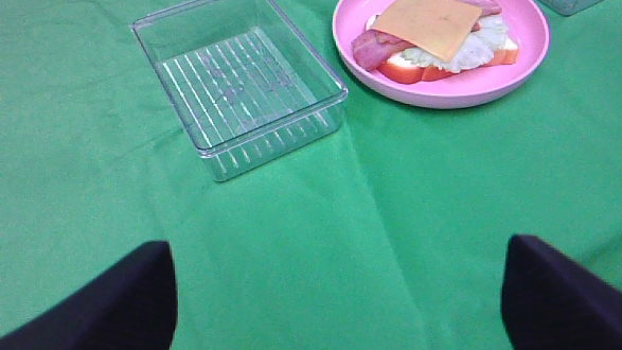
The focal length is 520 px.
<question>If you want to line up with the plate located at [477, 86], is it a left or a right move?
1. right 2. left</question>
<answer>1</answer>
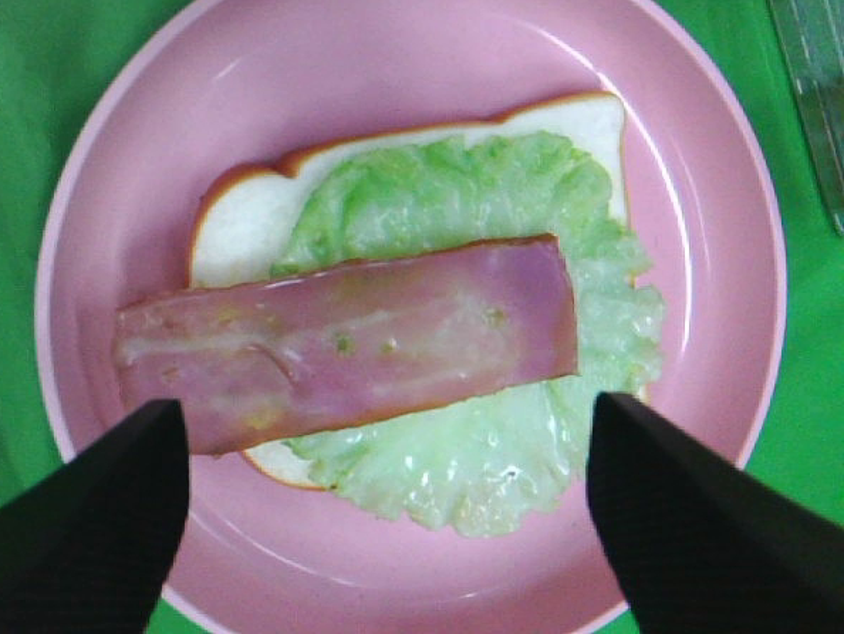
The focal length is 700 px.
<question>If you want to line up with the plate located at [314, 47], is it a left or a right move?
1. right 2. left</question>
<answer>2</answer>
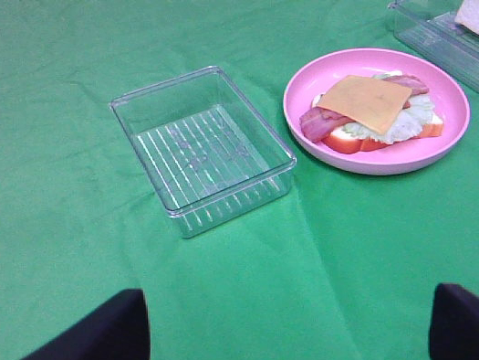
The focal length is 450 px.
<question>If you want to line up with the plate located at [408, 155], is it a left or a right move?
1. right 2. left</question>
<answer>1</answer>
